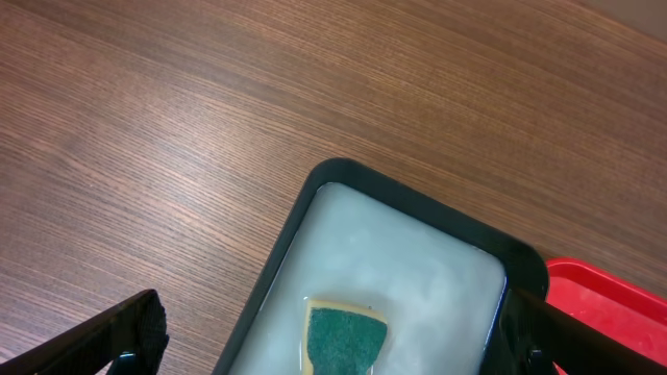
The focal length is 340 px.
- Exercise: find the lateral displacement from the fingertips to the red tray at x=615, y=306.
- 23.4 centimetres right
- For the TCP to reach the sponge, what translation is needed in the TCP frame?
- 0.9 centimetres right; 10.9 centimetres down; 8.9 centimetres forward
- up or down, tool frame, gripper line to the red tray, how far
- 13.8 centimetres down
